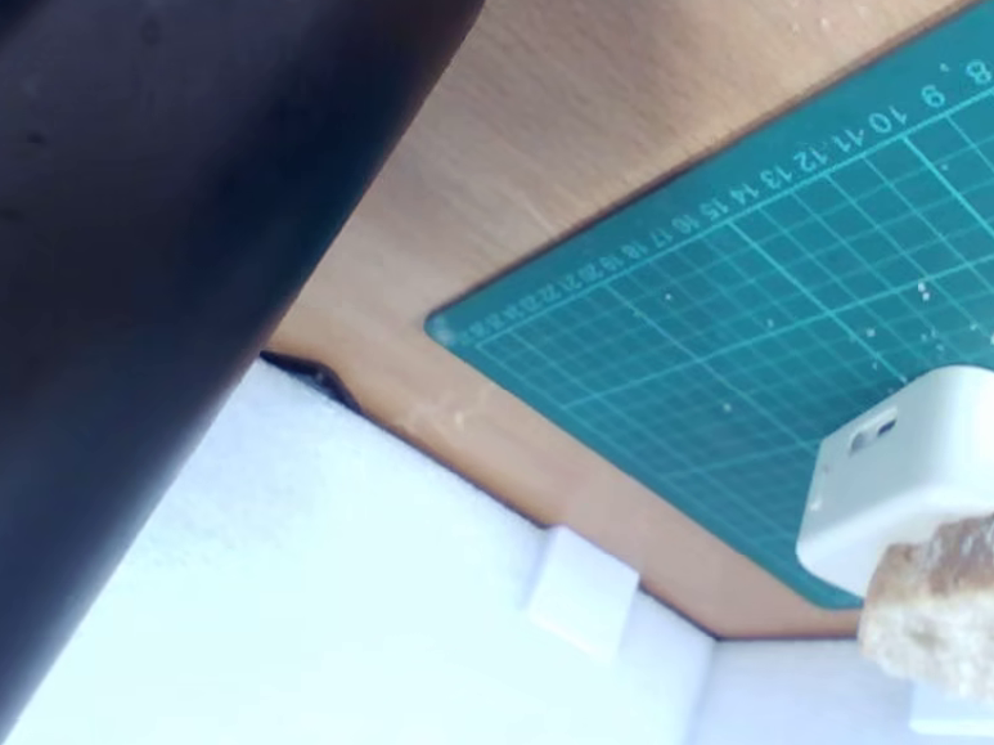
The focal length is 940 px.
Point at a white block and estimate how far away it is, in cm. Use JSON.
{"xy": [581, 598], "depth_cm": 66.8}
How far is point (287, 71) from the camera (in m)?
0.188
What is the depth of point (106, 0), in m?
0.156
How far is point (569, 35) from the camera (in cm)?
30.9
